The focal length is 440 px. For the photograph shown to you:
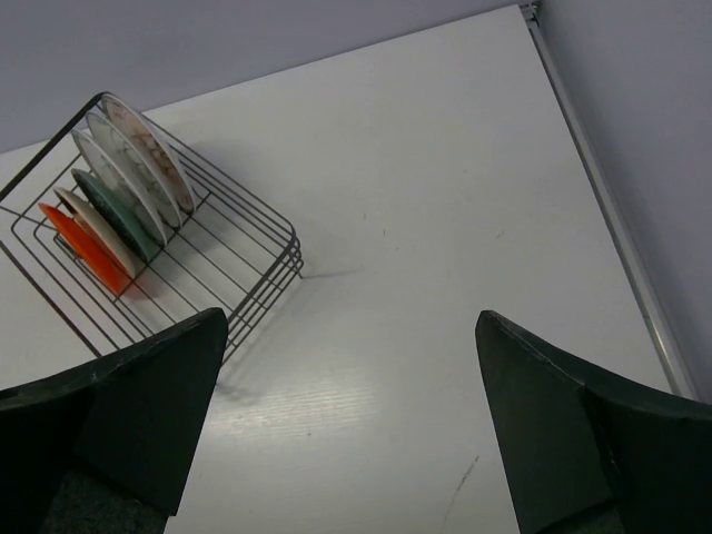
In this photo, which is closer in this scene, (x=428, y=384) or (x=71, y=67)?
(x=428, y=384)

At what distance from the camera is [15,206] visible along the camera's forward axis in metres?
0.71

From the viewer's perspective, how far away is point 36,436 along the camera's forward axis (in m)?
0.07

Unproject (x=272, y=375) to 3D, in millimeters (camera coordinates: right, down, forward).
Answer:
(-116, 138, 540)

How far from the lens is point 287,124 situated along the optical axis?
65.9 cm

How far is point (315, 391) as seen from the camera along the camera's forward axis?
0.52m

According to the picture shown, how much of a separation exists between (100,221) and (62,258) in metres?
0.20

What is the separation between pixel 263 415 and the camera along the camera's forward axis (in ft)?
1.73

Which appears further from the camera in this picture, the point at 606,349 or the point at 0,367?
the point at 0,367

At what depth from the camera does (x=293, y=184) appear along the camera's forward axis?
62.3 centimetres

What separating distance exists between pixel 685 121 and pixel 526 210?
0.18m

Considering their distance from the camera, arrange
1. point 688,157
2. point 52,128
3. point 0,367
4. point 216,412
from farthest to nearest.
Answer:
point 52,128 → point 0,367 → point 216,412 → point 688,157

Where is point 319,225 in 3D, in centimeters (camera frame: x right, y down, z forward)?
(-6.2, -5.2, 59.3)

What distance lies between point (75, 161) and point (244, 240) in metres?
0.31

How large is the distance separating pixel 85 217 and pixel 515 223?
51.7cm

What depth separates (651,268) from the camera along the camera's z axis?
1.649 feet

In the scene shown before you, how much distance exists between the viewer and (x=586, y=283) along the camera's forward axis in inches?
19.75

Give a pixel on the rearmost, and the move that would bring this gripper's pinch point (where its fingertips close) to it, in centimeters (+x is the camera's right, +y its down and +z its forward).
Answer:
(150, 150), offset (-25.8, -15.8, 38.2)
